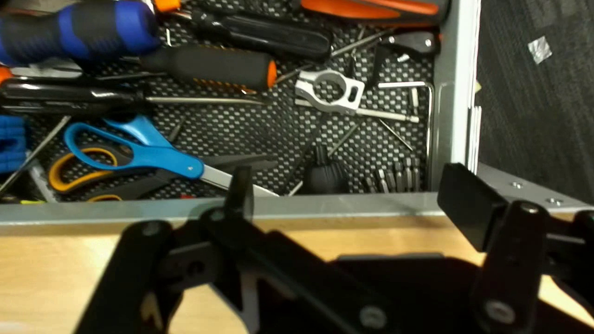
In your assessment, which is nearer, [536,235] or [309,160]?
[536,235]

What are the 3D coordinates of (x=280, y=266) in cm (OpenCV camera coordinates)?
(-0.4, 2.3, 8.1)

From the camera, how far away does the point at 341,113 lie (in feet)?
0.93

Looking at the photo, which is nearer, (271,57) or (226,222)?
(226,222)

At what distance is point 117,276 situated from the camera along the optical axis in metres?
0.08

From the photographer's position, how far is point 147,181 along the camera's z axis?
30.0 cm

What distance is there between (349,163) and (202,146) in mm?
130

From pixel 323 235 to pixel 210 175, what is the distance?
5.94 inches

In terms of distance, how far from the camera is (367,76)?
0.27 m

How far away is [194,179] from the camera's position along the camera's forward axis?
29.9 cm

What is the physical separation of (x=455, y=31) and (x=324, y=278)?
21.5 cm

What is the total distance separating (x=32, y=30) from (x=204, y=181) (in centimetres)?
16.7

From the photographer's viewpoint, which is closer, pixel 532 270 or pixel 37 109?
pixel 532 270

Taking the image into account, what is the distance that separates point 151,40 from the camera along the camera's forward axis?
10.21 inches

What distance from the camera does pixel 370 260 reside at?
0.301 feet

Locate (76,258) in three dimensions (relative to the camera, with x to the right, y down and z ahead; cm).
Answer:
(-12.0, 4.8, 18.3)

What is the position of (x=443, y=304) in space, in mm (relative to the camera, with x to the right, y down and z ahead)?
(33, 30, 77)

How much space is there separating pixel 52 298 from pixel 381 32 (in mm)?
272

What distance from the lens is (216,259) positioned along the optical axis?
0.10 metres

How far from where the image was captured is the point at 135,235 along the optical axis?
9.8 cm
